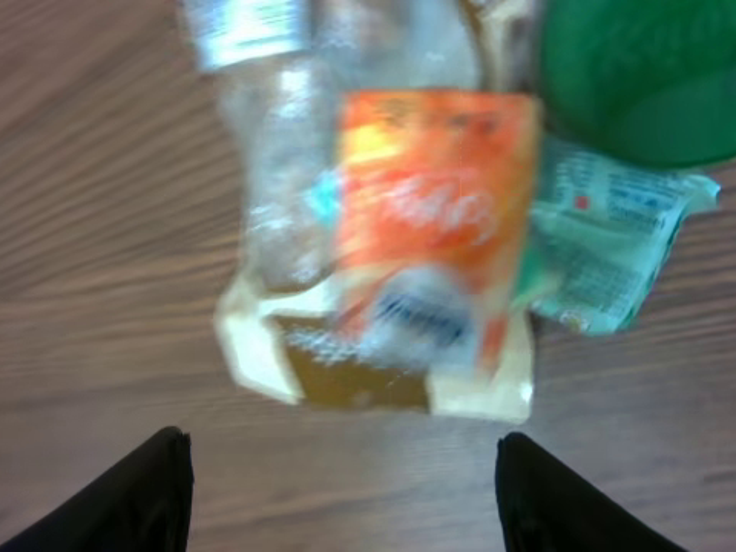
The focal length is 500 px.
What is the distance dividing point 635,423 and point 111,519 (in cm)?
23.7

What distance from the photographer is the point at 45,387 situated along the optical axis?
32.9 centimetres

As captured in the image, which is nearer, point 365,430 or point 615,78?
point 615,78

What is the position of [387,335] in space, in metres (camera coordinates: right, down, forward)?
(0.006, 0.018, 0.152)

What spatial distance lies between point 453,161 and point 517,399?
12.6 cm

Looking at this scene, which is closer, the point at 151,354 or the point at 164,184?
the point at 164,184

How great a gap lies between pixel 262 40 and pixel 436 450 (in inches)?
8.45

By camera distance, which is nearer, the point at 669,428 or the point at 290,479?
the point at 669,428

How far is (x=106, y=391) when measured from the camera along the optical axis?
1.036ft

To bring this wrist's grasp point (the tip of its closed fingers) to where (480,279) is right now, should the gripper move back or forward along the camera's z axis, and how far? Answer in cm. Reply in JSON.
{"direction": "forward", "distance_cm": 4.1}

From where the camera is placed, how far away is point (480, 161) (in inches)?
5.03

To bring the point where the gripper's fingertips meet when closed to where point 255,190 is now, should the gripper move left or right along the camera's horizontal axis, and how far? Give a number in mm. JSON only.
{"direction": "left", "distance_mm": 45}

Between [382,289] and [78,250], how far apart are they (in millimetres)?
221

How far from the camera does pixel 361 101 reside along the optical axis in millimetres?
139

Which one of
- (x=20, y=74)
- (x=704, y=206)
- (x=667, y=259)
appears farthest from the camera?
(x=20, y=74)

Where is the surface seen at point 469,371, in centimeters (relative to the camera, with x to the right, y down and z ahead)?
(3.2, 3.0, 15.5)

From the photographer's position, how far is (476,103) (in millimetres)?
128

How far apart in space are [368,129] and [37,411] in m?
0.335

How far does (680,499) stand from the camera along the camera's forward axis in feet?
0.794

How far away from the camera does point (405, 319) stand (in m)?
0.148

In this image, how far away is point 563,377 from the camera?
23.7 centimetres

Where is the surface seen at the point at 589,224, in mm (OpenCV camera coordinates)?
(81, -19, 182)

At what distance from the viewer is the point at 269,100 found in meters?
0.185

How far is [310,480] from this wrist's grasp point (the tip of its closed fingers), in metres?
0.224

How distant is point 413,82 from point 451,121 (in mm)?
87

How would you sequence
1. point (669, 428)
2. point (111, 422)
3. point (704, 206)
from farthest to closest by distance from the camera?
point (111, 422) > point (669, 428) > point (704, 206)

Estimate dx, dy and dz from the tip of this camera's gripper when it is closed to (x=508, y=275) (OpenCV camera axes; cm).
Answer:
(4.0, -3.5, 4.0)
